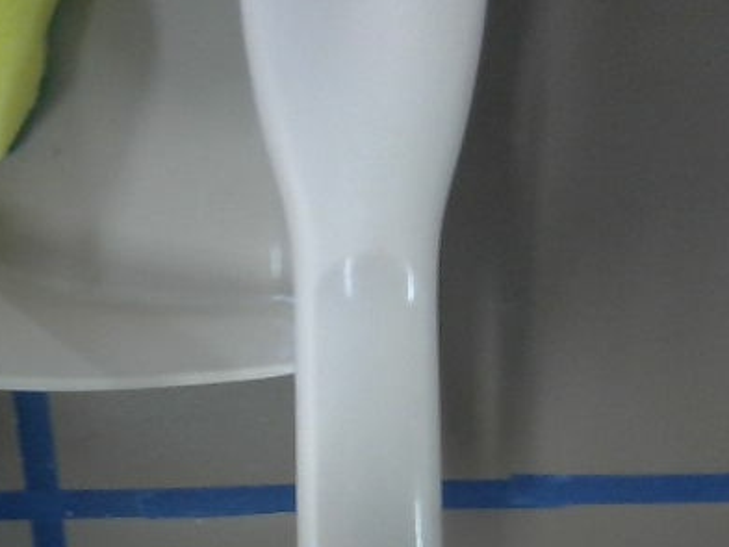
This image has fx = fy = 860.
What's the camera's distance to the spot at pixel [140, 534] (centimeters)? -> Somewhere near 24.6 cm.
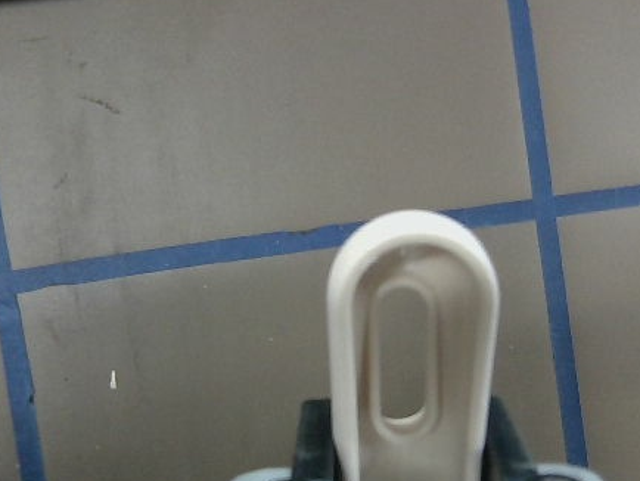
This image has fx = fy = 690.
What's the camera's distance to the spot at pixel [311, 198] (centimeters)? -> Somewhere near 30.4 cm.
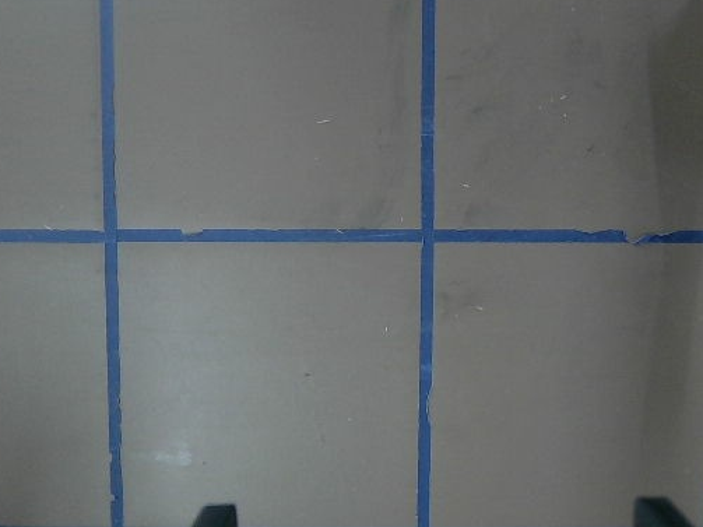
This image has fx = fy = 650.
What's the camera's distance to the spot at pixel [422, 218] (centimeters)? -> Somewhere near 49.8 cm.
